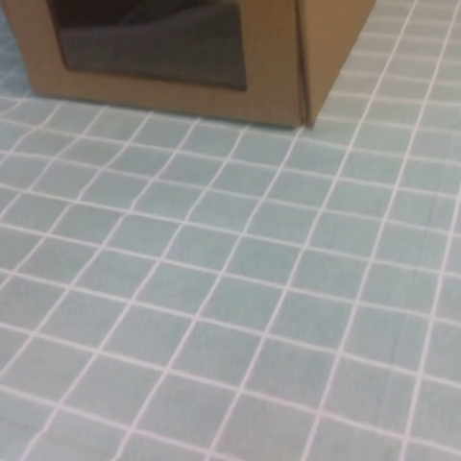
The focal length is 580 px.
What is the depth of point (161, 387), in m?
0.342
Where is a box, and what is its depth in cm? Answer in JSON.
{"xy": [244, 60], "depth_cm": 48.8}
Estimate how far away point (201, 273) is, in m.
0.405
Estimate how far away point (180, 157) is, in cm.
50.5
